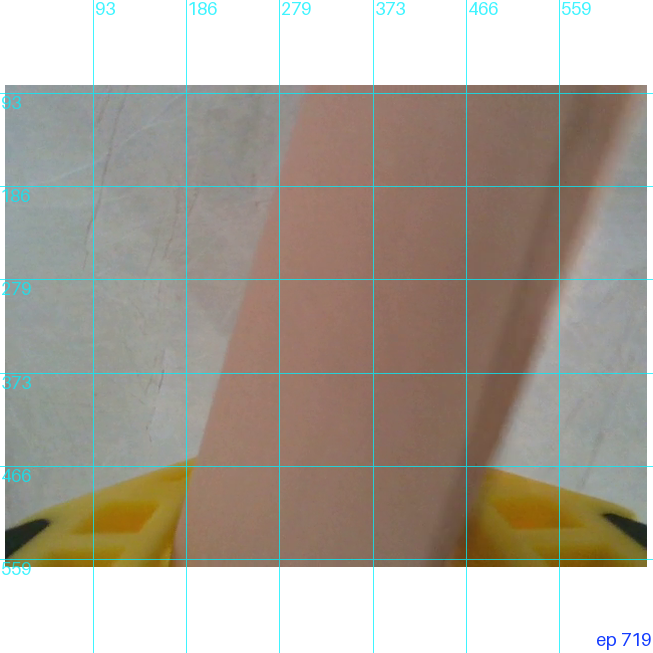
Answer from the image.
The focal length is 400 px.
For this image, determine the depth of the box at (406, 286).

5.8 cm

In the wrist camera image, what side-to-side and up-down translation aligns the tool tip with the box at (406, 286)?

1.2 cm to the right / 5.2 cm up

